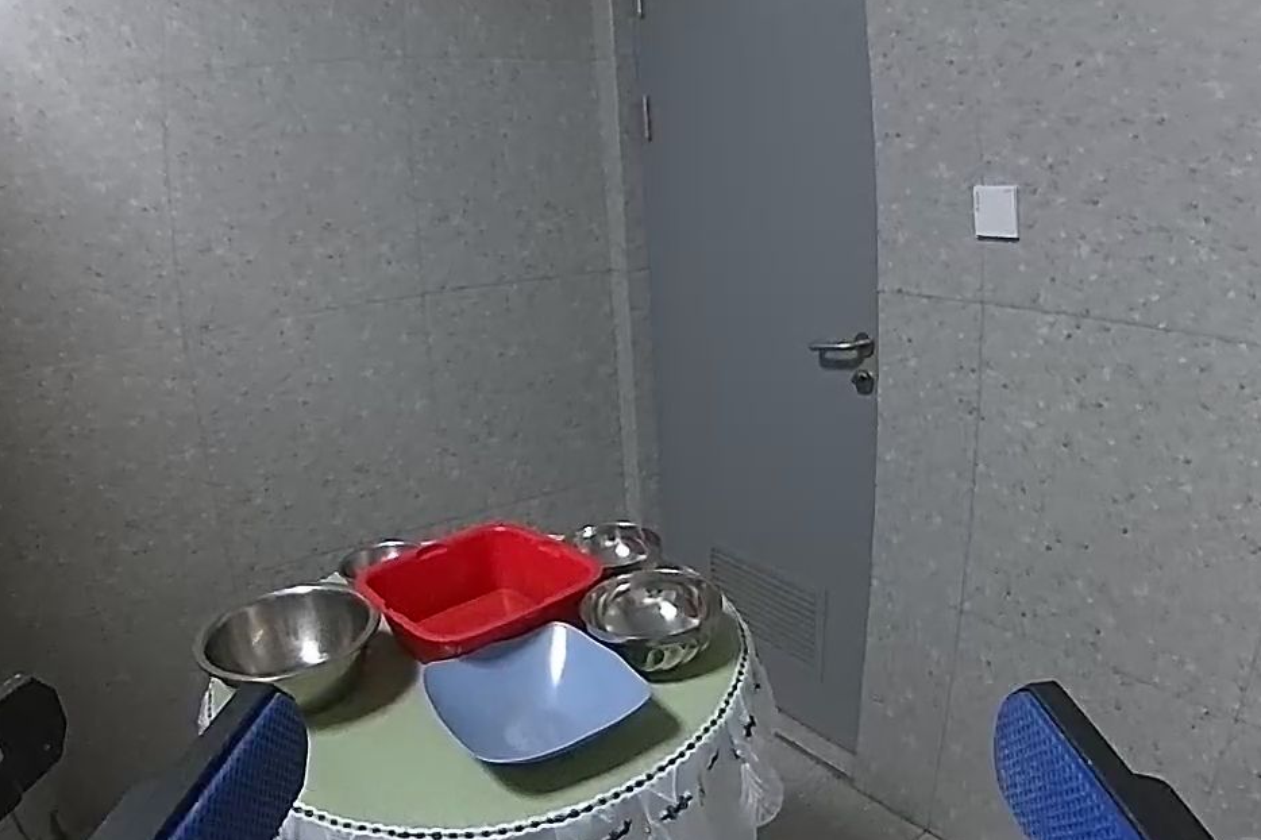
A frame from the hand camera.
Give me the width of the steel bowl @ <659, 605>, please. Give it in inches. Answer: Maybe 4.9 in.
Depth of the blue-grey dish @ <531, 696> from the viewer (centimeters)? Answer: The blue-grey dish @ <531, 696> sits about 74.5 cm away.
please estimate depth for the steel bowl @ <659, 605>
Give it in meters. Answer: It's about 0.848 m away.
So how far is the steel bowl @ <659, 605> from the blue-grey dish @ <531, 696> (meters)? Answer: That's roughly 0.172 m.
